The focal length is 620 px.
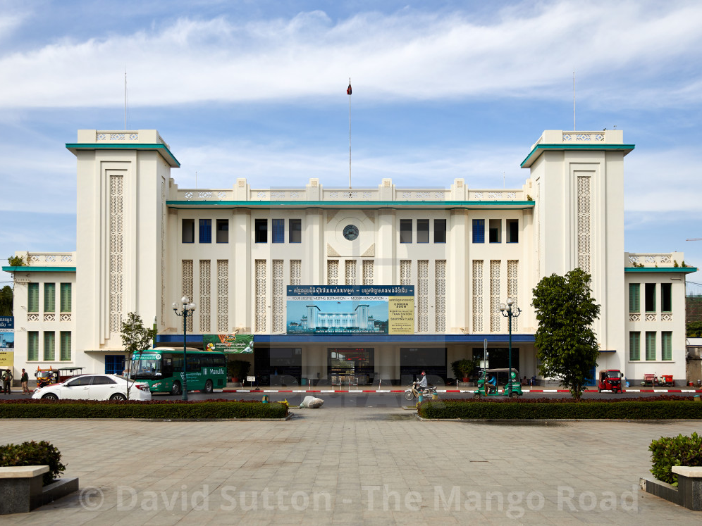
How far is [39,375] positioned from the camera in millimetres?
43504

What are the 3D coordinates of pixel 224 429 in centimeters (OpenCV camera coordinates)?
(-443, 582, 2169)

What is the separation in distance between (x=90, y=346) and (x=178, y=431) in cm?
2540

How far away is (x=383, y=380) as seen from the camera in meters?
46.2

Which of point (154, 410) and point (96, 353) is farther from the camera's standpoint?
point (96, 353)

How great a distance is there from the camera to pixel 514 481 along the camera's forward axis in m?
12.4

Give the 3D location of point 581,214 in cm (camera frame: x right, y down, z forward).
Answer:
(1648, -347, 4394)

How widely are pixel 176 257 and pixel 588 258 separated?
99.7 feet

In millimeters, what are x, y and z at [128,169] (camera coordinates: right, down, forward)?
(-15812, -6668, 44154)

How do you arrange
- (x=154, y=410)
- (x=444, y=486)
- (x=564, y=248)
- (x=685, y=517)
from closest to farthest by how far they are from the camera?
(x=685, y=517)
(x=444, y=486)
(x=154, y=410)
(x=564, y=248)

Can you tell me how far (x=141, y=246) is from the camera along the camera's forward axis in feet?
144

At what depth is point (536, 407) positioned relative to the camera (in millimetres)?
24277

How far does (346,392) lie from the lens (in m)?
39.5

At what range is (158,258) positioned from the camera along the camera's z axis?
146 ft

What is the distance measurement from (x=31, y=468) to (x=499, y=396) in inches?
1134

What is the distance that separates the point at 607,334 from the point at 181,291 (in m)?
31.4

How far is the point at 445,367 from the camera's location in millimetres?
46670

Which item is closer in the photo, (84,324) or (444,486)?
(444,486)

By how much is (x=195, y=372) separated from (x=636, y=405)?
80.4 ft

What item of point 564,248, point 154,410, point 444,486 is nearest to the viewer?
point 444,486

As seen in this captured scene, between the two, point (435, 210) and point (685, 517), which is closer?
point (685, 517)

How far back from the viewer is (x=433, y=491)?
11.5 meters

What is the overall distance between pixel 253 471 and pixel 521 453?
23.5 feet
